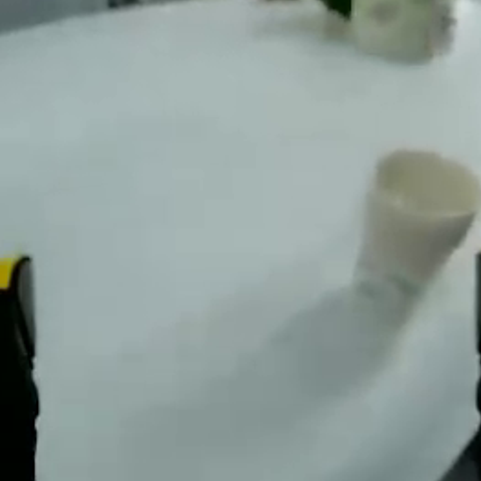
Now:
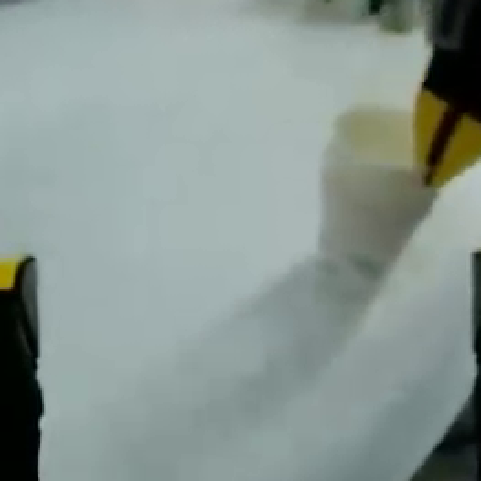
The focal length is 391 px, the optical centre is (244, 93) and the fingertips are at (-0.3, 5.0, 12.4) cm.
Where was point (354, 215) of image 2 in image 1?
[394, 238]
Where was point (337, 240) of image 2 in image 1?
[379, 261]
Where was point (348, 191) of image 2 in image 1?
[391, 213]
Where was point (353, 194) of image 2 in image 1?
[397, 216]
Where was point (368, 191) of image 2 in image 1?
[412, 213]
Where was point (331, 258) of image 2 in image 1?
[372, 280]
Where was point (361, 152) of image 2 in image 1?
[403, 182]
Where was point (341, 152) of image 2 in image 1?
[383, 181]
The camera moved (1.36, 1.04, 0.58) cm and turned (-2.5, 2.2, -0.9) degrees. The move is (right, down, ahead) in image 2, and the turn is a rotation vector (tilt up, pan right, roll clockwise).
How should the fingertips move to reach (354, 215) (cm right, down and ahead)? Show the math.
In image 1: (394, 238)
Lens distortion: too large to triangulate
Estimated depth ≈ 20.1 cm
Right of the camera ≈ 6.0 cm
Down from the camera ≈ 6.7 cm
Offset = (right, down, depth) - fingertips = (6.0, 6.7, 20.1) - (-0.3, 5.0, 12.4) = (6.3, 1.7, 7.7) cm
Between the fingers? no
